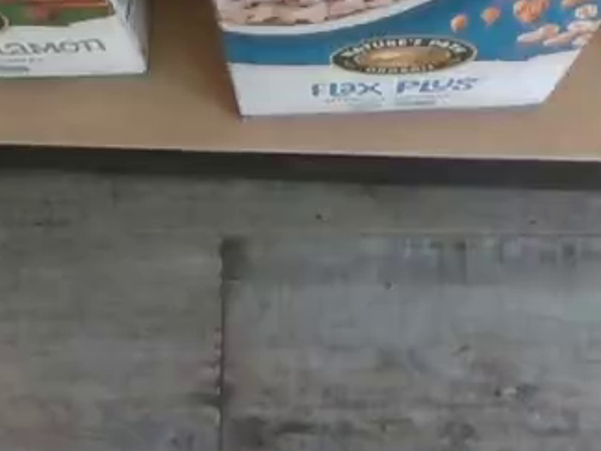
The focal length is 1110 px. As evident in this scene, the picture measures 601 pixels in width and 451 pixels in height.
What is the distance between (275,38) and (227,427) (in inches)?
9.09

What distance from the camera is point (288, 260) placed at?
0.543m

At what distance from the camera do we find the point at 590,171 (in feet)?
1.612

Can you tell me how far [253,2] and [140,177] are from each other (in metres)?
0.225

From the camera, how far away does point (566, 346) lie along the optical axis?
53.4 cm

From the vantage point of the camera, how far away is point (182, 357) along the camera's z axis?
0.538 m

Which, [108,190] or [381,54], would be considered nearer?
[381,54]

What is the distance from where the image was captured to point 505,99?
0.451 m

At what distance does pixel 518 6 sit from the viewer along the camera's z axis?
35.0 centimetres

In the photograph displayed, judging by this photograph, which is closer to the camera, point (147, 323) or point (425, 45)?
point (425, 45)

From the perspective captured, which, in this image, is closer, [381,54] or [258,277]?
[381,54]

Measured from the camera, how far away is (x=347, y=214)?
0.545m

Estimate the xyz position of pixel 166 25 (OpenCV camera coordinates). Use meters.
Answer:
(-0.057, -0.085, 0.476)

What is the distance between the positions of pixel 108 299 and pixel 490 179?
0.630ft

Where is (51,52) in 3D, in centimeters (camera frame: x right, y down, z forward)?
(-9.6, -6.7, 43.1)

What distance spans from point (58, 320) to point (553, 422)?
242mm

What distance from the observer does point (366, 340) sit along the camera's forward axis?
537 millimetres

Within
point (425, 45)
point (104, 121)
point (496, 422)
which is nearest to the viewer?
point (425, 45)

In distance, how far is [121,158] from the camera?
1.625 feet

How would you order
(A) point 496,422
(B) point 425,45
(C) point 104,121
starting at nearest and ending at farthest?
1. (B) point 425,45
2. (C) point 104,121
3. (A) point 496,422

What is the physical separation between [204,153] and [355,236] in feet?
0.324

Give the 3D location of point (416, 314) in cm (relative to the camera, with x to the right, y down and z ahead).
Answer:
(5.6, 4.3, 53.8)

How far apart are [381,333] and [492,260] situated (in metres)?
0.064
